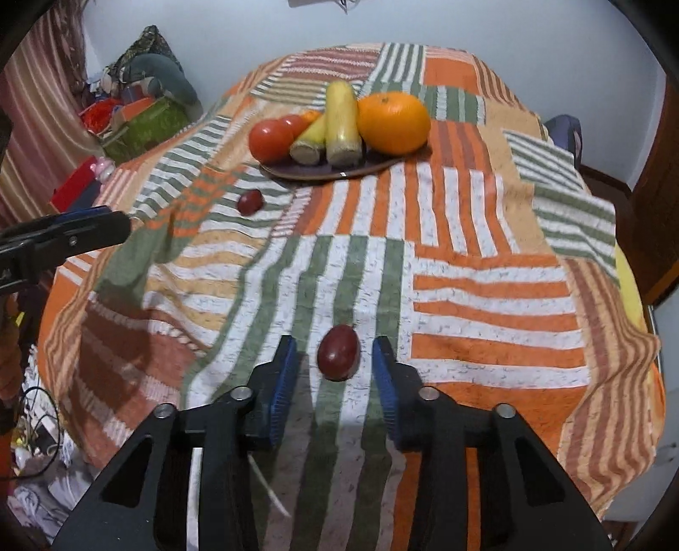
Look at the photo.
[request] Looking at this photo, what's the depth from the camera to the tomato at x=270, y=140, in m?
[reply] 0.231 m
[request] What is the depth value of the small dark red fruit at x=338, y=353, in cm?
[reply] 11.7 cm
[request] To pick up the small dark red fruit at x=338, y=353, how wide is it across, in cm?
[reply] 2.0 cm
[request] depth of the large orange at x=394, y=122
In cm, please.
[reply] 18.6 cm
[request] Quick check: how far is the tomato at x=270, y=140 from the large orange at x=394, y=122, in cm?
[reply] 12.2 cm
